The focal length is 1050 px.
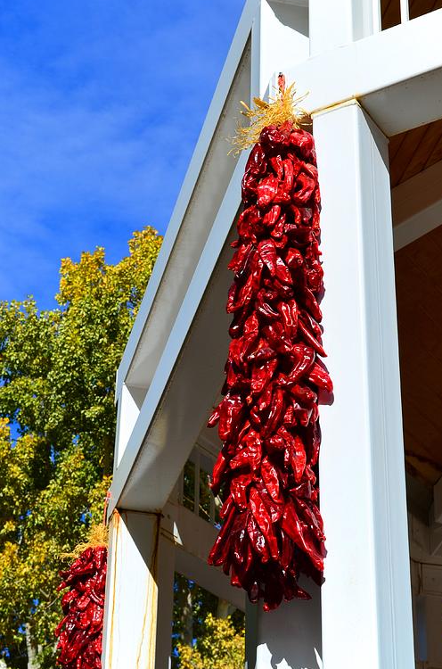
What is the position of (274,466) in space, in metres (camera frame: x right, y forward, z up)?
(0.17, 3.39, -0.42)

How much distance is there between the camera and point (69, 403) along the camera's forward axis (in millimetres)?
16712

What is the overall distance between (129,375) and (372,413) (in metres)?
4.27

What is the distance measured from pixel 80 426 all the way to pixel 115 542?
10.5 m

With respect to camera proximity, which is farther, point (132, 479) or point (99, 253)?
point (99, 253)

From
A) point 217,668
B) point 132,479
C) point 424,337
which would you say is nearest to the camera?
point 132,479

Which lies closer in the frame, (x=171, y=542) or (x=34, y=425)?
(x=171, y=542)

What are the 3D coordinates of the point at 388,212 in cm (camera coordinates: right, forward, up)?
(61, 379, 44)

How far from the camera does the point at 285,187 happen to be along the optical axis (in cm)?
371

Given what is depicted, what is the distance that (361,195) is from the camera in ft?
12.0

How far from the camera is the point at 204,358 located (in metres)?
5.19

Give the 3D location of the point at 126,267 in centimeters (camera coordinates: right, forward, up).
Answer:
(-155, 1711, 110)

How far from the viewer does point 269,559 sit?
327cm

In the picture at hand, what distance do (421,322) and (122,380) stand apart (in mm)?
2231

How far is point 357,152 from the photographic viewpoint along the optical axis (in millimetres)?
3713

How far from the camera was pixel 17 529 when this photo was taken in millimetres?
16372

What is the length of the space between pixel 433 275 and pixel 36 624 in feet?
32.0

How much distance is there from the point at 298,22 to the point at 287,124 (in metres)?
0.79

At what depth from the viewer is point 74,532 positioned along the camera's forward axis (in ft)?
50.5

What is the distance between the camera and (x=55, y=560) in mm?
14952

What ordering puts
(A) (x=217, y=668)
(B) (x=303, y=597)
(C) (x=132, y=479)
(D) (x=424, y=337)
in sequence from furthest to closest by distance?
(A) (x=217, y=668)
(D) (x=424, y=337)
(C) (x=132, y=479)
(B) (x=303, y=597)

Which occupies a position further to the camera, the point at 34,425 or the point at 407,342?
the point at 34,425

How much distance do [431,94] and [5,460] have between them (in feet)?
41.6
